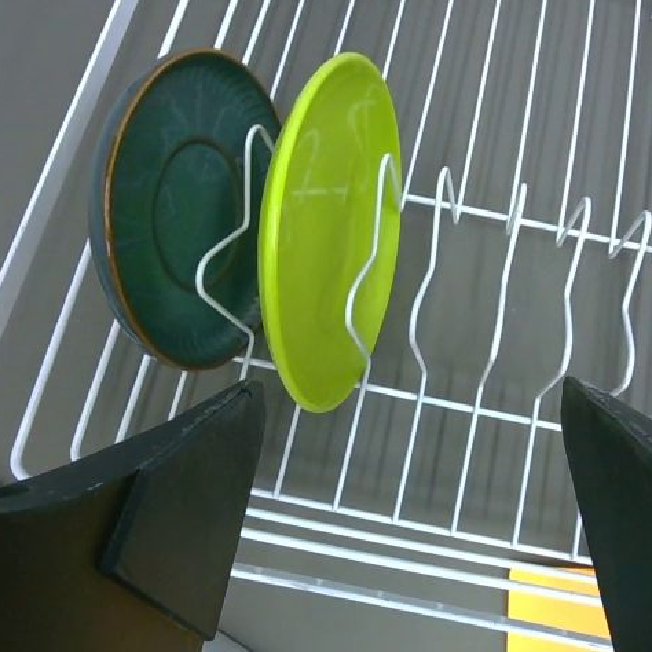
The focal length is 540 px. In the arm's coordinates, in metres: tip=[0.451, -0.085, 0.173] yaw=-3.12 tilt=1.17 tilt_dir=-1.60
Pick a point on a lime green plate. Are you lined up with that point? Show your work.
Lime green plate: at (340, 125)
Going straight down, the gripper lands at: (383, 437)
Offset right in the image ≈ -0.025 m
Offset up in the image ≈ 0.119 m
Image right, in the arm's axes = (cos(yaw), sin(yaw)) = (cos(-3.12), sin(-3.12)) = (-1.000, -0.022)
Image up, in the arm's axes = (-sin(yaw), cos(yaw)) = (0.022, -1.000)
Move = offset right · image right + offset up · image up = -0.025 · (-1.000, -0.022) + 0.119 · (0.022, -1.000) = (0.028, -0.118) m
New position = tip + move = (0.451, -0.085) + (0.028, -0.118) = (0.479, -0.203) m
Distance to move = √(0.028² + (-0.118)²) = 0.121 m
Lined up (within 0.02 m)? 0.121 ≥ 0.02, so no
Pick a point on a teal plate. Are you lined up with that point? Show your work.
Teal plate: at (169, 157)
Going straight down, the gripper lands at: (383, 437)
Offset right in the image ≈ -0.090 m
Offset up in the image ≈ 0.096 m
Image right, in the arm's axes = (cos(yaw), sin(yaw)) = (cos(-3.12), sin(-3.12)) = (-1.000, -0.022)
Image up, in the arm's axes = (-sin(yaw), cos(yaw)) = (0.022, -1.000)
Move = offset right · image right + offset up · image up = -0.090 · (-1.000, -0.022) + 0.096 · (0.022, -1.000) = (0.092, -0.094) m
New position = tip + move = (0.451, -0.085) + (0.092, -0.094) = (0.543, -0.179) m
Distance to move = √(0.092² + (-0.094)²) = 0.132 m
Lined up (within 0.02 m)? 0.132 ≥ 0.02, so no
